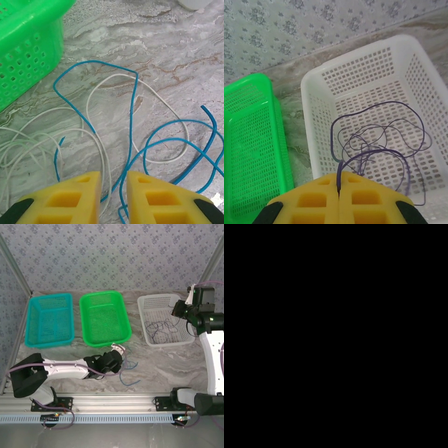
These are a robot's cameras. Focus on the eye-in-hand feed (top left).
[request] Say whether the surface at (199, 44) sits closer to the lens than the surface at (137, 196) does.
[A] Yes
[B] No
[reply] [B] No
[request] how far away is the surface at (163, 165) from the worktop at (170, 56)
[A] 21.4 cm
[B] 40.8 cm
[C] 11.3 cm
[reply] [C] 11.3 cm
[request] how far away is the worktop at (170, 56) from the camera in this shot
[A] 13.1 cm
[B] 8.8 cm
[C] 6.0 cm
[D] 19.4 cm
[reply] [D] 19.4 cm
[request] What's the distance from my viewpoint to the surface at (41, 172)?
[A] 23.6 cm
[B] 15.3 cm
[reply] [B] 15.3 cm
